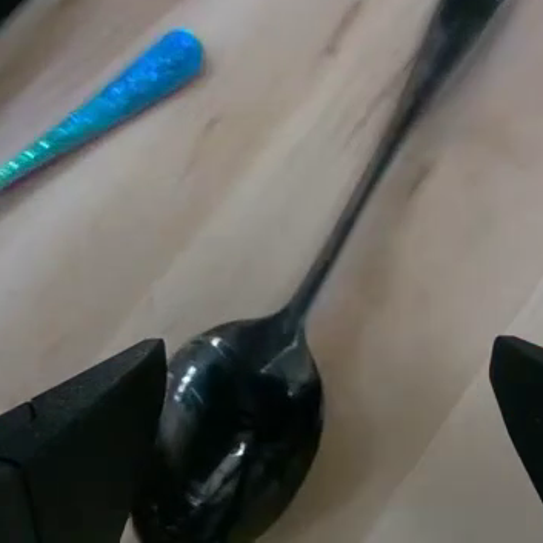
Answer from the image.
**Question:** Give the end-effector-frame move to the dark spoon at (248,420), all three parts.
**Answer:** I'd say 1.9 cm left, 2.0 cm down and 0.4 cm forward.

